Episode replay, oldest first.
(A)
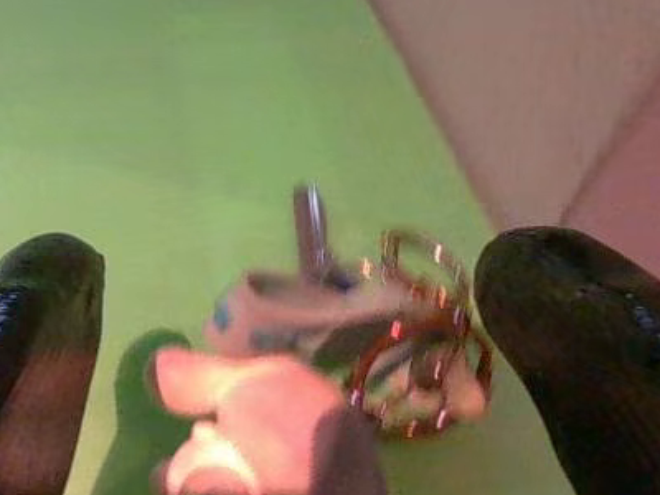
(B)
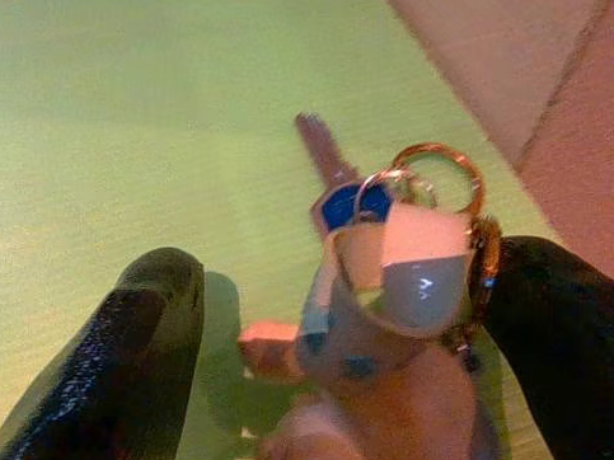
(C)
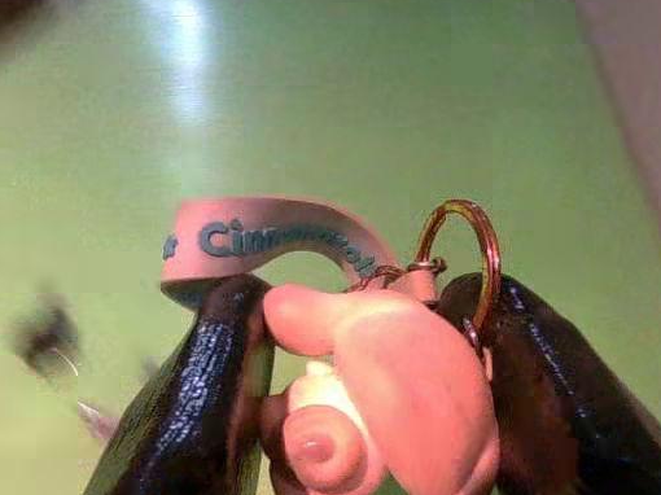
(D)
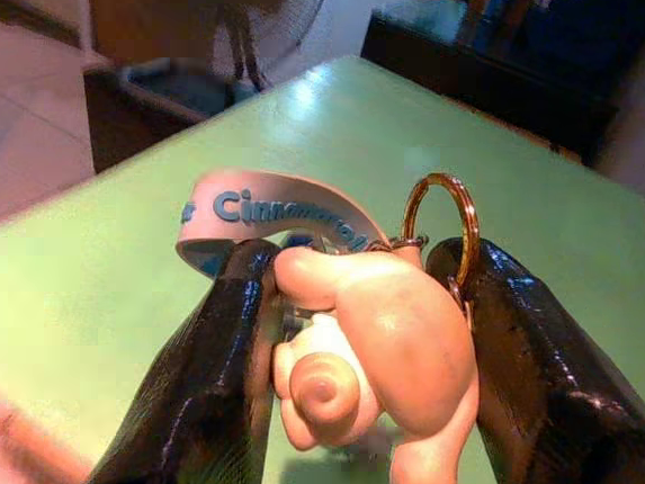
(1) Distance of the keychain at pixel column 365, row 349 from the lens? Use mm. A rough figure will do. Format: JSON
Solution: {"value_mm": 72}
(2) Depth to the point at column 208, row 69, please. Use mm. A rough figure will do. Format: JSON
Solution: {"value_mm": 1012}
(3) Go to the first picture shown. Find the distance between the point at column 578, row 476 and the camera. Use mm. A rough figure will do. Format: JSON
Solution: {"value_mm": 85}
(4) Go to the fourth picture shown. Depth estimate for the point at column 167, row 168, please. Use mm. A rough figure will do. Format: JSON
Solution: {"value_mm": 388}
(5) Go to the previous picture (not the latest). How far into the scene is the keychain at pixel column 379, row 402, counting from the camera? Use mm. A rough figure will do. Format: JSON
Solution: {"value_mm": 70}
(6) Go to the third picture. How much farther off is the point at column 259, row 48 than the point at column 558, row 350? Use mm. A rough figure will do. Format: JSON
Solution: {"value_mm": 313}
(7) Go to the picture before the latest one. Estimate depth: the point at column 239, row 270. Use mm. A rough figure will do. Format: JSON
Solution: {"value_mm": 99}
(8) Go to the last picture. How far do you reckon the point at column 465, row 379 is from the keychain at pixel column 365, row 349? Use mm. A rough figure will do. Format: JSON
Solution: {"value_mm": 17}
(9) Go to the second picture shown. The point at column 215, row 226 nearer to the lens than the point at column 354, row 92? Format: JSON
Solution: {"value": true}
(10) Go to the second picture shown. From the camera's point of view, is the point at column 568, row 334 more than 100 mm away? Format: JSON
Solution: {"value": false}
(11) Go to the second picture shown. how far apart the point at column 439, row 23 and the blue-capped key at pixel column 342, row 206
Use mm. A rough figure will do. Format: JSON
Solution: {"value_mm": 77}
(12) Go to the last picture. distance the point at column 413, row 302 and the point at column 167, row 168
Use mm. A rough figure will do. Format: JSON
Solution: {"value_mm": 355}
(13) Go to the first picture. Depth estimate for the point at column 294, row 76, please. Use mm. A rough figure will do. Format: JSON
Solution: {"value_mm": 213}
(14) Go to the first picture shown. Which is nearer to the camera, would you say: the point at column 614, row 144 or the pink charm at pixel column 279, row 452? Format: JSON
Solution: {"value": "pink charm at pixel column 279, row 452"}
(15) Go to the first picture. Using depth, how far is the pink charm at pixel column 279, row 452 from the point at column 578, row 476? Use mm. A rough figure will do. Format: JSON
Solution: {"value_mm": 42}
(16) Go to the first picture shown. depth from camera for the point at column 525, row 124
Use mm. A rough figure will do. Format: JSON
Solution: {"value_mm": 171}
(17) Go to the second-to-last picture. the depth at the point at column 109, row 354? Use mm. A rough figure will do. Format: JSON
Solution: {"value_mm": 195}
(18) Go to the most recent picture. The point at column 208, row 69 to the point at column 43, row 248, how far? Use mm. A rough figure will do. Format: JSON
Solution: {"value_mm": 815}
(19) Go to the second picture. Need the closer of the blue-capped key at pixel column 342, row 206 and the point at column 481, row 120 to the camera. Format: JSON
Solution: {"value": "blue-capped key at pixel column 342, row 206"}
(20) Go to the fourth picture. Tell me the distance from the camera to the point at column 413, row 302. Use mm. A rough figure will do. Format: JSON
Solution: {"value_mm": 73}
